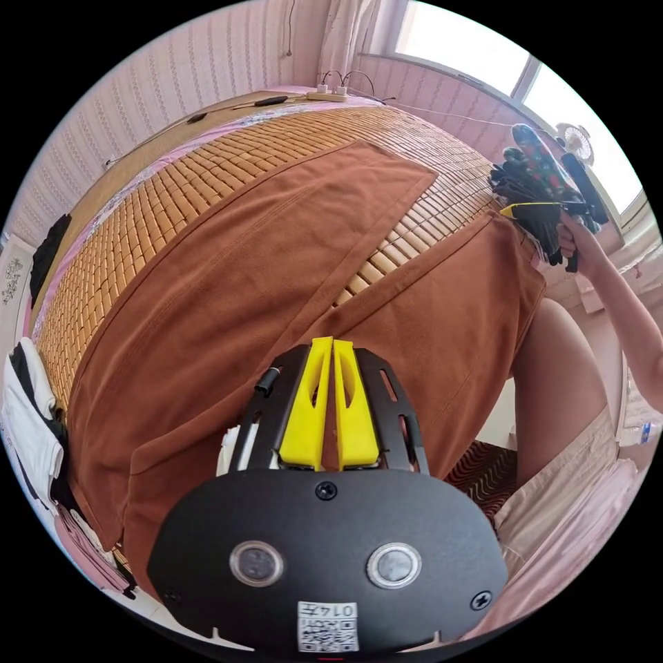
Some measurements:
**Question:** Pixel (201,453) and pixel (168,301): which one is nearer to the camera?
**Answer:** Pixel (201,453).

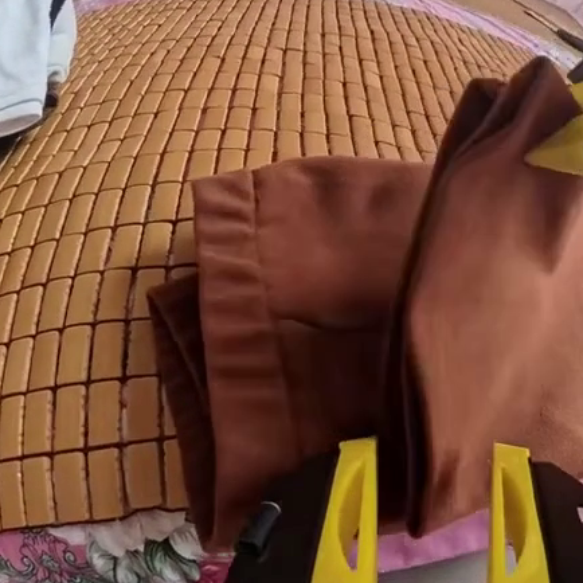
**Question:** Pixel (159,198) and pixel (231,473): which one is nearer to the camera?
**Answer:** Pixel (231,473).

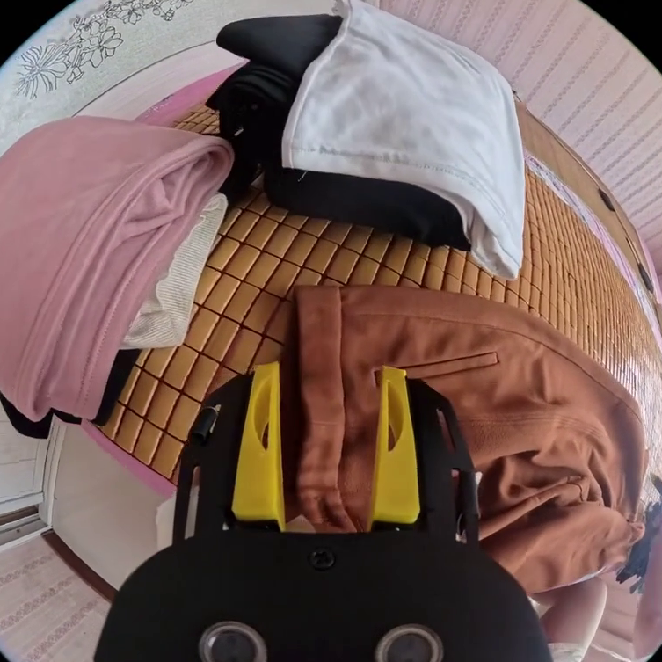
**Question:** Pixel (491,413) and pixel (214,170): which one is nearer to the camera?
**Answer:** Pixel (214,170).

